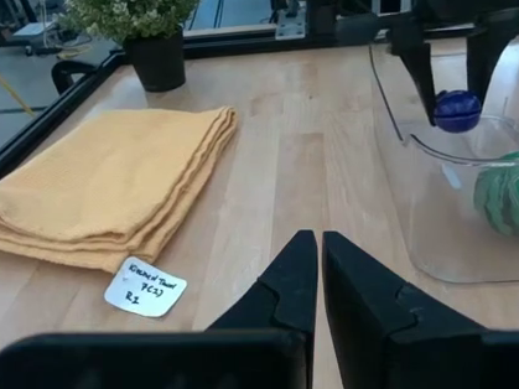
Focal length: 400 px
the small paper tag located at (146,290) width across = 3.4 cm
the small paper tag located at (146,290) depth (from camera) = 28.9 cm
